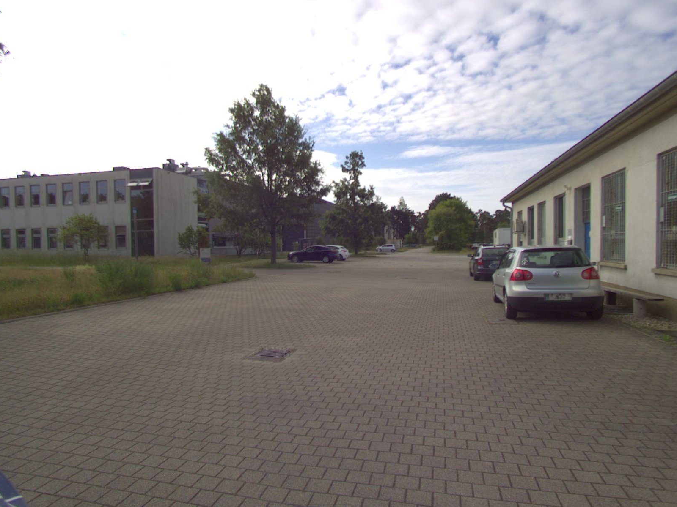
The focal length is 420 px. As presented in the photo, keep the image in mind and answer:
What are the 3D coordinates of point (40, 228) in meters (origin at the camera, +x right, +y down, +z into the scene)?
(-27.92, -2.30, 38.00)

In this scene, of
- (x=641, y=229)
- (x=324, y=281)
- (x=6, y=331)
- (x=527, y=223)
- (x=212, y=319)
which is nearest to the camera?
(x=6, y=331)

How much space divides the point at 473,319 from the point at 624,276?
456cm

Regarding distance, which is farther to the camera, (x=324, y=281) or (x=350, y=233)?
(x=350, y=233)

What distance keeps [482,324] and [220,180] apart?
21.2 m

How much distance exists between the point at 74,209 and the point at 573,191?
38.9 metres

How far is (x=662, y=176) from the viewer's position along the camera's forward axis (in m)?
8.73

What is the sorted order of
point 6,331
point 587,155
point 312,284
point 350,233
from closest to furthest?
point 6,331 → point 587,155 → point 312,284 → point 350,233

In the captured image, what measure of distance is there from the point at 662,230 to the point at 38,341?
38.0ft

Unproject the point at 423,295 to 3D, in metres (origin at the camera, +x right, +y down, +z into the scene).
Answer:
(2.48, 1.20, 12.59)

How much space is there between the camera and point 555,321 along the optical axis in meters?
8.21

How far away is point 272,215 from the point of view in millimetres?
26416

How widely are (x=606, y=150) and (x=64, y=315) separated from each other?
1386cm

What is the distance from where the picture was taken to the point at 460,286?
50.1 feet

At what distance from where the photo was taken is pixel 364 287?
595 inches

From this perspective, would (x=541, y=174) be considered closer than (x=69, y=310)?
No

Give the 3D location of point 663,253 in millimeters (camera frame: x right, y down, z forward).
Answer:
(6416, -2, 8763)

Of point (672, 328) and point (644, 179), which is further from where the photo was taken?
point (644, 179)

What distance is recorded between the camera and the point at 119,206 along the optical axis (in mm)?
35865

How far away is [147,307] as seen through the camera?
1011 cm

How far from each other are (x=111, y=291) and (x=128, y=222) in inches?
1077

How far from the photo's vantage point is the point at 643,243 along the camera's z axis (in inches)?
375

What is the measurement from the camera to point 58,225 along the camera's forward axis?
3751 centimetres
